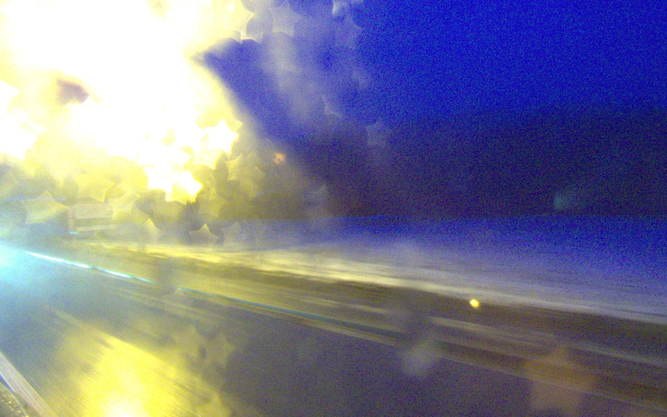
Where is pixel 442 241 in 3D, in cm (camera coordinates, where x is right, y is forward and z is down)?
(486, 1774, 144)

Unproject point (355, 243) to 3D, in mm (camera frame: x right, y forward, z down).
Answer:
(1041, 18946, 1595)

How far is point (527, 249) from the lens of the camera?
1388 cm

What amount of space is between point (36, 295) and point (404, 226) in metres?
25.9

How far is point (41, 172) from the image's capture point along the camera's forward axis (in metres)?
75.6

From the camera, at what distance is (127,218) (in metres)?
57.5

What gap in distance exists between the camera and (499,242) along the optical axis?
16.2 metres

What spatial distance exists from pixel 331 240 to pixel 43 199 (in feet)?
249

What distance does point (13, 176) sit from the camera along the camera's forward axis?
77726 millimetres

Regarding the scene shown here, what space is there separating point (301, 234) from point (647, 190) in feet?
263

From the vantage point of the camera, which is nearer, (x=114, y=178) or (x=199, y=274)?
(x=199, y=274)

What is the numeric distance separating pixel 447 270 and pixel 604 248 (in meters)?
7.87

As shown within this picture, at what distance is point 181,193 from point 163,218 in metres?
9.00

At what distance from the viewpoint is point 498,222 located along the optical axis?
33.0 meters

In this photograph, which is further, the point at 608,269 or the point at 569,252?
the point at 569,252

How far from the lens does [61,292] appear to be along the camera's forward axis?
853 centimetres

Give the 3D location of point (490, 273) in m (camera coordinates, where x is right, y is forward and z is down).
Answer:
(3.78, 9.57, 1.53)

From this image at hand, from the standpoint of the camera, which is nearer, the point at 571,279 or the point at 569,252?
the point at 571,279

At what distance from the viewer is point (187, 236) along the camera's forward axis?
27.5 m

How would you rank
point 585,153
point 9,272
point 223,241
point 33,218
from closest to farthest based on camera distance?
point 9,272 → point 223,241 → point 33,218 → point 585,153

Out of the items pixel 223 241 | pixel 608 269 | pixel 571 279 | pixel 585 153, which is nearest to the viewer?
pixel 571 279

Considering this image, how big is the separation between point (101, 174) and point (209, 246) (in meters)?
62.1

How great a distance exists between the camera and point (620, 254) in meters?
12.3
